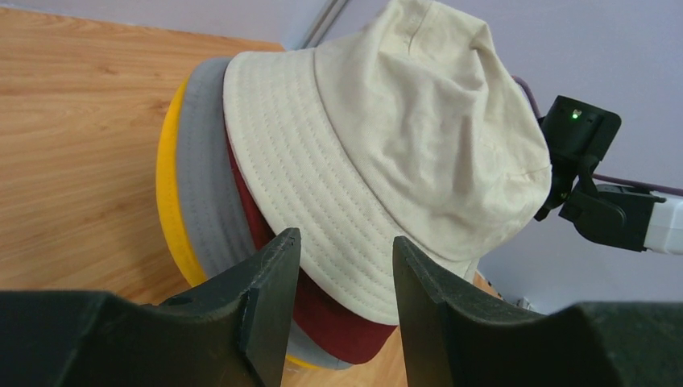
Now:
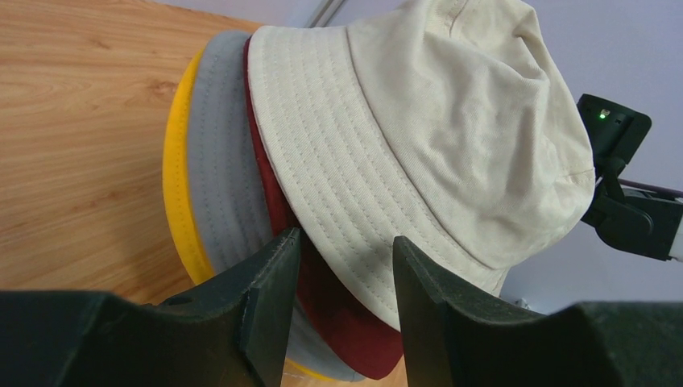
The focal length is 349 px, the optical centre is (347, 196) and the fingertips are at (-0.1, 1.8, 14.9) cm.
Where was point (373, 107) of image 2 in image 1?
[333, 121]
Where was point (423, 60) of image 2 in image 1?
[376, 77]
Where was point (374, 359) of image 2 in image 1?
[353, 347]
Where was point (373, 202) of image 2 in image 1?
[333, 205]
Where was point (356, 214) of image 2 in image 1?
[319, 215]
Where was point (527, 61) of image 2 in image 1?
[475, 73]
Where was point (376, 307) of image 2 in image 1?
[348, 302]
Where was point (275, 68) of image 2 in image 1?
[247, 92]
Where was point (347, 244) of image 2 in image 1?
[312, 242]
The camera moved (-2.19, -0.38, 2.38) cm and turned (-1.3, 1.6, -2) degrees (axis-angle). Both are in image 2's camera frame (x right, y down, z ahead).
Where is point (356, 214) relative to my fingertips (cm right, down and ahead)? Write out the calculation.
In image 1: (319, 215)
Lens distortion: small
Without the rotation = (319, 215) rotated by (1.3, -1.6, 2) degrees = (309, 206)
Disparity in x = 309 - 356 = -47 px
Pixels from centre = 309 - 347 = -38 px
Depth = (focal length × move right - pixels from centre × move ahead) / disparity = (349 × (-2.19) - (-38) × 2.38) / (-47) = (-764.31 - (-90.44)) / (-47) = -673.87 / (-47) = 14.3 cm
Right of the camera = (x - centre x) × depth / focal length = (356 - 347) × 14.3 / 349 = 0.4 cm
Down from the camera = (y - centre y) × depth / focal length = (214 - 196) × 14.3 / 349 = 0.7 cm
Offset = (right, down, depth) - fingertips = (0.4, 0.7, 14.3) - (-0.1, 1.8, 14.9) = (0.5, -1.1, -0.6) cm
Is that point where the fingertips would close? maybe
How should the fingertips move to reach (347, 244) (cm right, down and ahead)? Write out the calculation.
In image 1: (312, 242)
Lens distortion: small
Without the rotation = (312, 242) rotated by (1.3, -1.6, 2) degrees = (301, 233)
Disparity in x = 301 - 347 = -46 px
Pixels from centre = 301 - 347 = -46 px
Depth = (focal length × move right - pixels from centre × move ahead) / disparity = (349 × (-2.19) - (-46) × 2.38) / (-46) = (-764.31 - (-109.48)) / (-46) = -654.83 / (-46) = 14.2 cm
Right of the camera = (x - centre x) × depth / focal length = (347 - 347) × 14.2 / 349 = 0.0 cm
Down from the camera = (y - centre y) × depth / focal length = (244 - 196) × 14.2 / 349 = 2.0 cm
Offset = (right, down, depth) - fingertips = (0.0, 2.0, 14.2) - (-0.1, 1.8, 14.9) = (0.1, 0.2, -0.7) cm
Is that point where the fingertips would close? yes
